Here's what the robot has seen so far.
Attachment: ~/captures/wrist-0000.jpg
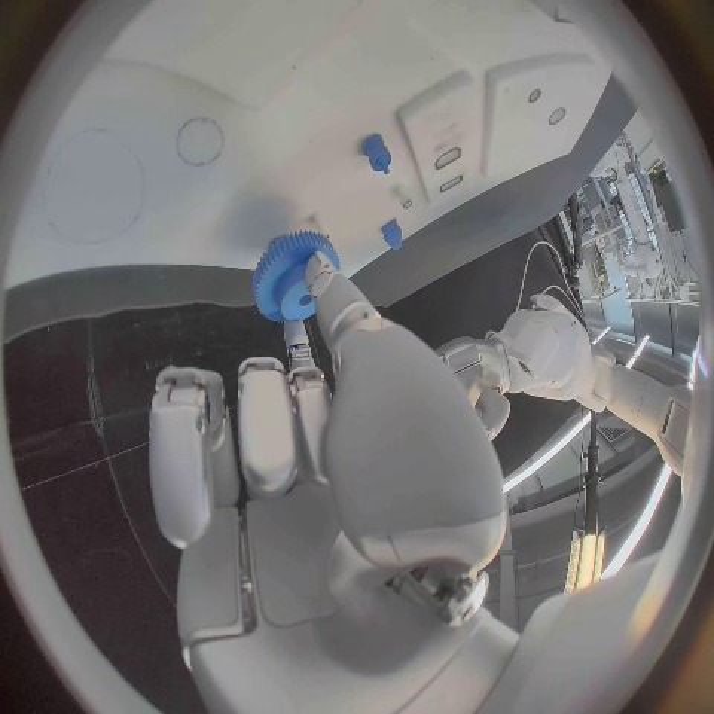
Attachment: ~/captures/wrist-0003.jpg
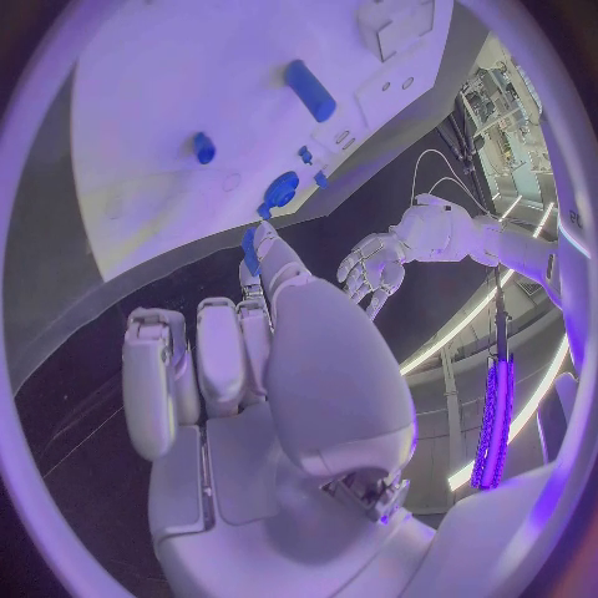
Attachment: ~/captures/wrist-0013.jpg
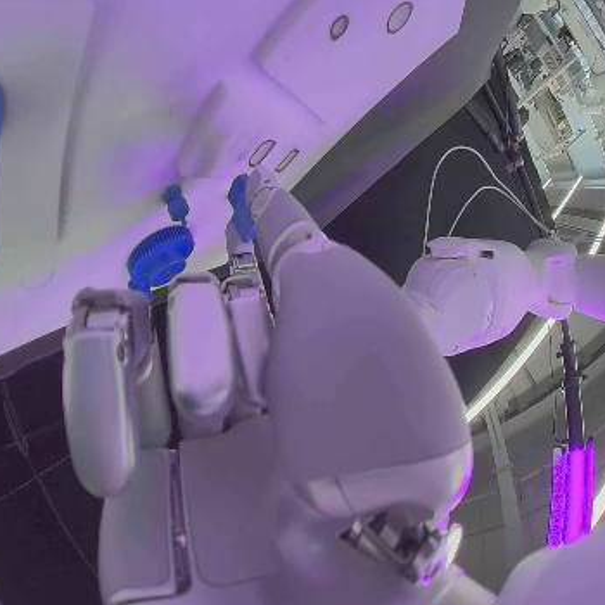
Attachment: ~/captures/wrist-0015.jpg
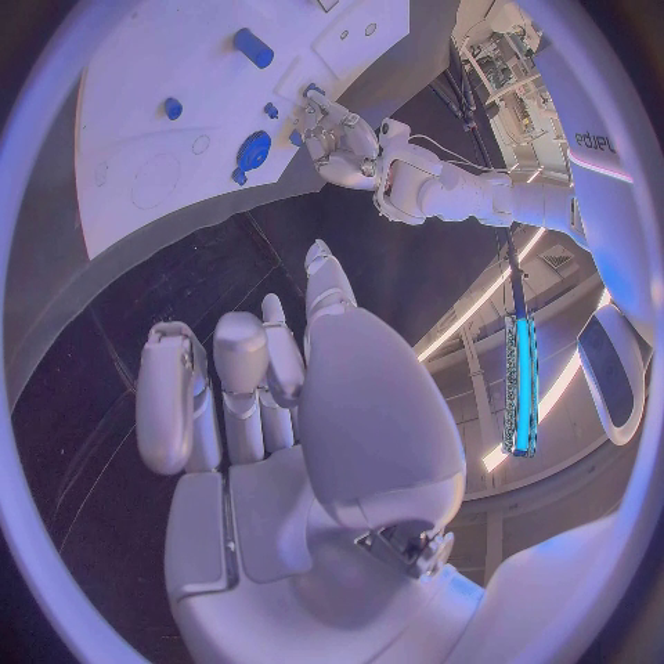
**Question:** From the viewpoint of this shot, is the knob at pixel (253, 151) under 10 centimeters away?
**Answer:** no

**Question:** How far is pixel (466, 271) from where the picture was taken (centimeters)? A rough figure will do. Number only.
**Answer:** 110

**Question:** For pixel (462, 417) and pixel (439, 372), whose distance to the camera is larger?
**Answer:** pixel (439, 372)

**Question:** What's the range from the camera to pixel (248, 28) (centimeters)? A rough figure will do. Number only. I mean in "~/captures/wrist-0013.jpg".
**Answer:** 7

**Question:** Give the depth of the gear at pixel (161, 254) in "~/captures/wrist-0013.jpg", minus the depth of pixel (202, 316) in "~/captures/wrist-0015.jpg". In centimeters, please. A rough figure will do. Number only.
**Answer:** -54

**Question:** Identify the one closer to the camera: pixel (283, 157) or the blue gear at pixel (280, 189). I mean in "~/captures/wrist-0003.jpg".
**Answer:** pixel (283, 157)

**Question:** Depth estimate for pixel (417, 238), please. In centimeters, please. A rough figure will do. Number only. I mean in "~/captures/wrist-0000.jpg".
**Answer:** 27

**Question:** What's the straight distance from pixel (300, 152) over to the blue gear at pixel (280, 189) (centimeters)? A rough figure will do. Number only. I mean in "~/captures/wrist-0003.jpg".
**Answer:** 5

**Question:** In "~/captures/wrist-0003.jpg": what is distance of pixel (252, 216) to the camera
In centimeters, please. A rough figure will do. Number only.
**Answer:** 27

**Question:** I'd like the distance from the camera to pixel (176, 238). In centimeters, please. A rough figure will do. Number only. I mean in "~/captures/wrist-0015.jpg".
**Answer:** 24

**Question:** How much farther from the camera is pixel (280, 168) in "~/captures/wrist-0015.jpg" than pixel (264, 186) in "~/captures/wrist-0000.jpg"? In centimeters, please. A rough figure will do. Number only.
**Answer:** 25

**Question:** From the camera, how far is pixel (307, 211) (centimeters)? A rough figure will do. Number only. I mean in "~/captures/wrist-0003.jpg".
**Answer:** 49

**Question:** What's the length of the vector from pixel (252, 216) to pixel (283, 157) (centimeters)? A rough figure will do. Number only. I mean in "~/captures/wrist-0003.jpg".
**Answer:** 11

